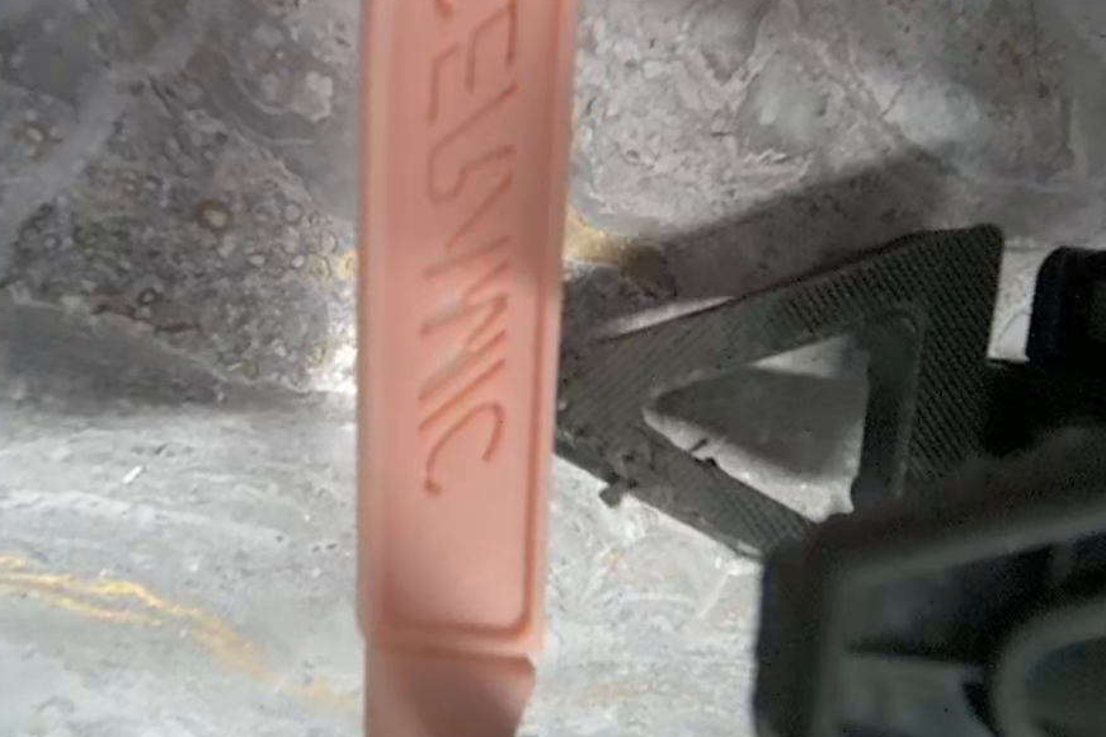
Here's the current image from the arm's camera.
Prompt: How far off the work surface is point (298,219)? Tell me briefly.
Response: It's 0 centimeters up.

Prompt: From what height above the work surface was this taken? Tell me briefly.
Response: The camera is at 12 centimeters.

